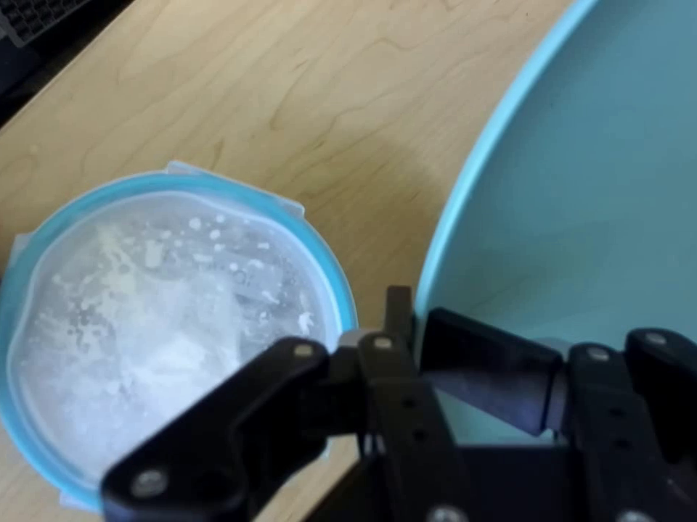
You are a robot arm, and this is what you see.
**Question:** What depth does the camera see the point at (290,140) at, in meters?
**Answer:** 0.314 meters

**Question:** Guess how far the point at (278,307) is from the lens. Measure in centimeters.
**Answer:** 24.7 centimeters

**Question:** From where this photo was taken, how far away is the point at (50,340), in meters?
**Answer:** 0.222 meters

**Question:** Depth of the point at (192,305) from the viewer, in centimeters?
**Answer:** 23.8 centimeters

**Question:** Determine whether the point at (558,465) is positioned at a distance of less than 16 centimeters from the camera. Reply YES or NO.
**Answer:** YES

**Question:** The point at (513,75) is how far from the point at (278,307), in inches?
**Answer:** 8.5 inches

